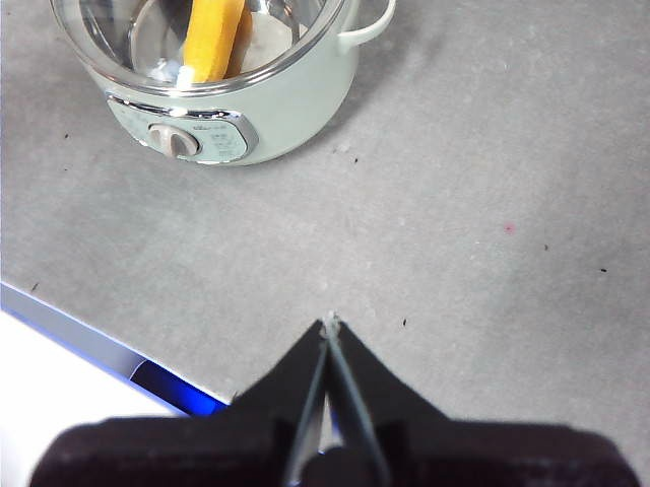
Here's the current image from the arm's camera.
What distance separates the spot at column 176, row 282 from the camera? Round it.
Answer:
~0.43 m.
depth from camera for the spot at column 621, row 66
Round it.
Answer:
~0.47 m.
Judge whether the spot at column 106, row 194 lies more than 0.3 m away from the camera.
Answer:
Yes.
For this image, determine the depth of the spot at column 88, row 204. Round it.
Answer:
~0.46 m.
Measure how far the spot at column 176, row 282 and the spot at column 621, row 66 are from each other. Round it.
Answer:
~0.50 m.
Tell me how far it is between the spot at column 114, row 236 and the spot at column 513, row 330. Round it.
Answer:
~0.38 m.
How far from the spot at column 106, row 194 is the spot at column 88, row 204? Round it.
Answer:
~0.02 m.
